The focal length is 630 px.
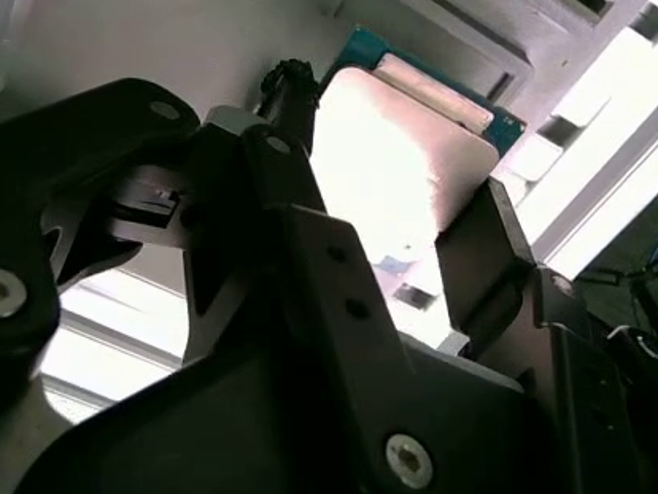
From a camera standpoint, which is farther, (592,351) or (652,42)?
(652,42)

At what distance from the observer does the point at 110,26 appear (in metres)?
0.17

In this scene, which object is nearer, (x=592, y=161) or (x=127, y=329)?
(x=592, y=161)

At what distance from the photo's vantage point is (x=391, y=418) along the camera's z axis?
70 millimetres

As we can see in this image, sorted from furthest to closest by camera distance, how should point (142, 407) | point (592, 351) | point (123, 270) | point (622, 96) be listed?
point (123, 270)
point (622, 96)
point (592, 351)
point (142, 407)

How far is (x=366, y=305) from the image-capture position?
0.09 m

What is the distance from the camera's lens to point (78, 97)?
10.0 centimetres

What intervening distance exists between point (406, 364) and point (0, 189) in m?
0.06

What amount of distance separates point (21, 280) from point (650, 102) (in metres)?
0.18

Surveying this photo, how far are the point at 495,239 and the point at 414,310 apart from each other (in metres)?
0.10

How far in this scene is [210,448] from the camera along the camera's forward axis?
0.07 metres

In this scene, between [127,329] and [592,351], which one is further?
[127,329]

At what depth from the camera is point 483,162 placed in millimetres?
144

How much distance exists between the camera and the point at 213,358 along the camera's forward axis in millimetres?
79

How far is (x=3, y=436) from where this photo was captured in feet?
0.21

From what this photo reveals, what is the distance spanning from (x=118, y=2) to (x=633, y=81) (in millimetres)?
149

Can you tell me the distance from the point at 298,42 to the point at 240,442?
0.13 m

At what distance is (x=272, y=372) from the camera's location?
7.9 cm

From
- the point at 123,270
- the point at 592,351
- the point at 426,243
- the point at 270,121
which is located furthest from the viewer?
the point at 123,270

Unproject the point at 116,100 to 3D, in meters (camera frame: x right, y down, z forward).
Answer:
(-0.035, -0.024, 0.103)

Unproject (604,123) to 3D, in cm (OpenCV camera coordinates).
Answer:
(8.5, -3.8, 18.8)

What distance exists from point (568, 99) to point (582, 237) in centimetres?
5.2

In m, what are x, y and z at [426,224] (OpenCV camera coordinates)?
(0.024, -0.006, 0.155)
